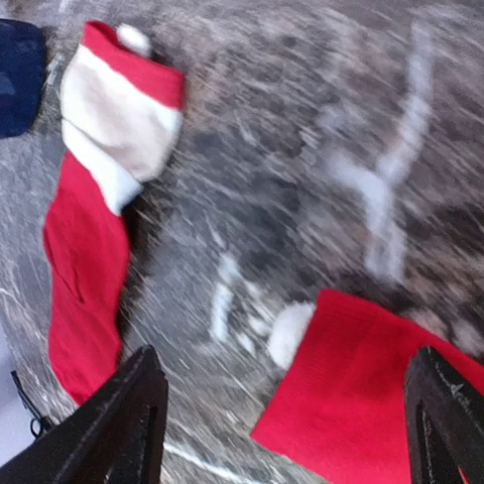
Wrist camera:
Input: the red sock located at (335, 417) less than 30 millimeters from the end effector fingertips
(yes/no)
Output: no
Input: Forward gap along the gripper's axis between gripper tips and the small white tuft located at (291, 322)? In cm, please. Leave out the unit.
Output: 2.7
